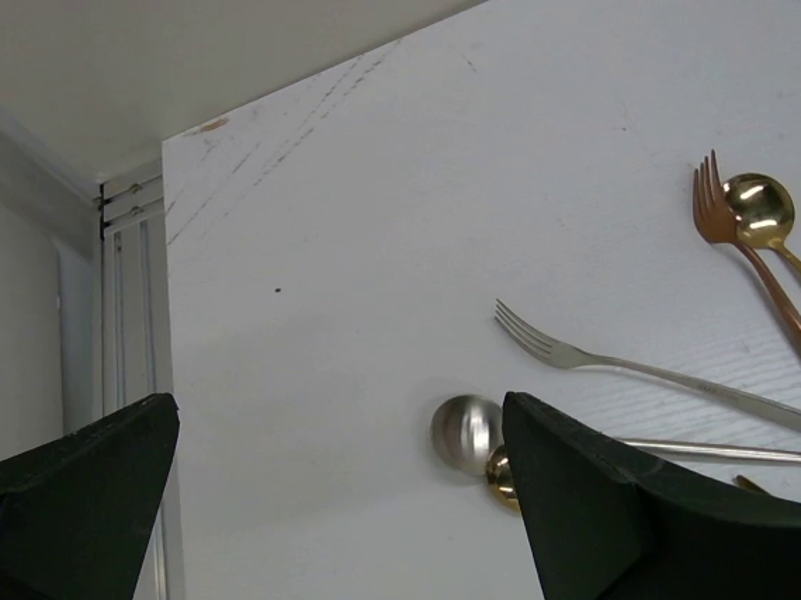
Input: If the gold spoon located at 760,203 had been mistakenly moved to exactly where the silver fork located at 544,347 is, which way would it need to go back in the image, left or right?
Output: right
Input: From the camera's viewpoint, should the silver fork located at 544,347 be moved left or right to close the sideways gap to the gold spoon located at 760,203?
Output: right
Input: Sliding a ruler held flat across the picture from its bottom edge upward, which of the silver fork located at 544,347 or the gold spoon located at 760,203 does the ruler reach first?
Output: the silver fork
